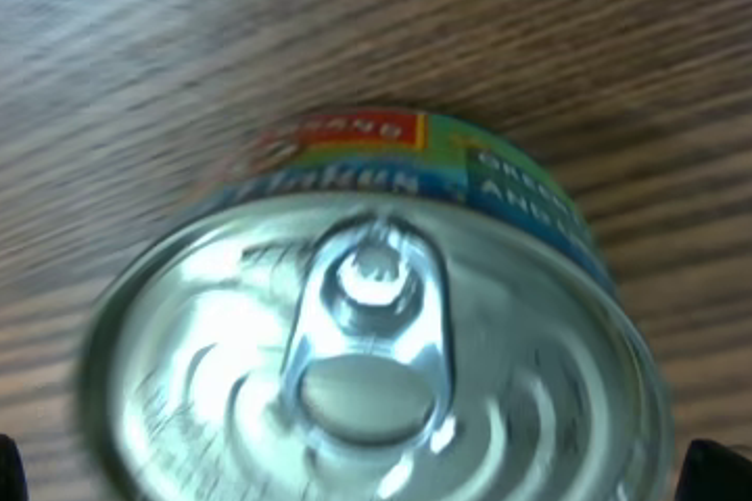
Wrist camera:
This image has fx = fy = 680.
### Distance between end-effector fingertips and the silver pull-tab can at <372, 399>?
Roughly 1.7 centimetres.

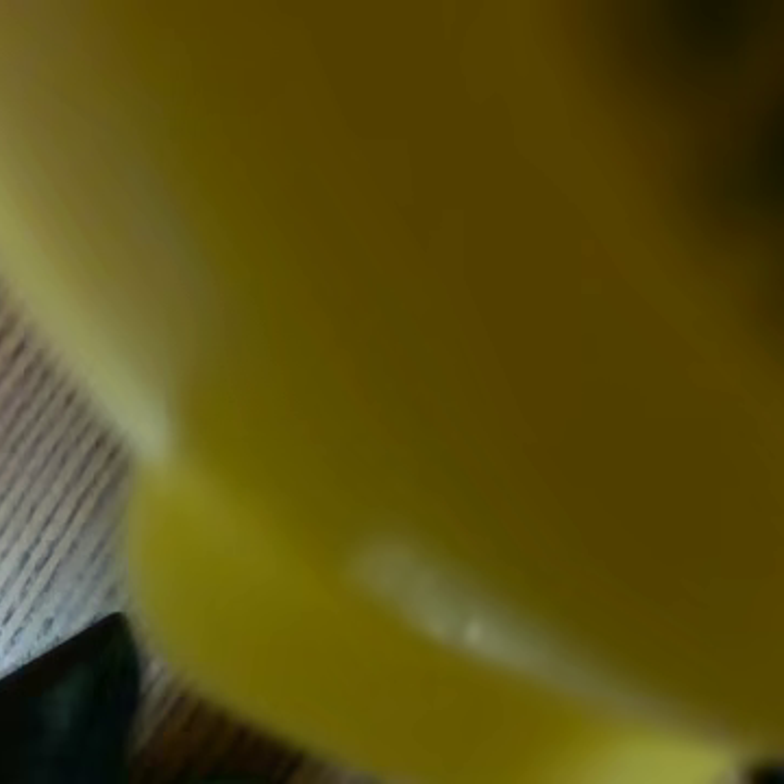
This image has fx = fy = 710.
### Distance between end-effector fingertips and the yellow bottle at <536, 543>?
Roughly 2.4 centimetres.

